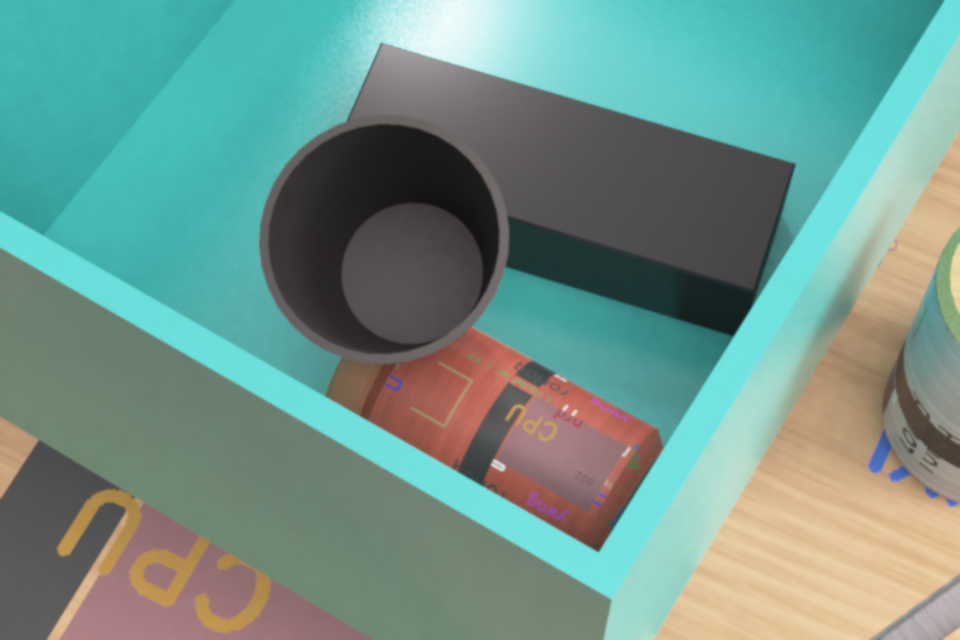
### Under 50 cm from the camera, the jar @ (510, 430)?
A) Yes B) No
B

### Checking: how far is the cup @ (384, 239) from my camera right now?
A) 9.5 cm B) 19.0 cm C) 38.0 cm D) 76.0 cm
D

### What's the z-distance of the block @ (603, 189) from the camera?
A) 145.7 cm B) 260.0 cm C) 464.1 cm D) 81.6 cm
D

### how far away is the spot at (169, 85) from the camera in this shot
A) 88.3 cm B) 156.1 cm
A

### Tell me the distance from the viewpoint to the spot at (793, 385).
A) 77.9 cm B) 131.4 cm
A

### Depth estimate for the spot at (410, 519), please.
A) 64.7 cm B) 35.5 cm
A

### how far away is the spot at (0, 103) from the camera in this shot
A) 44.5 cm B) 76.6 cm
B

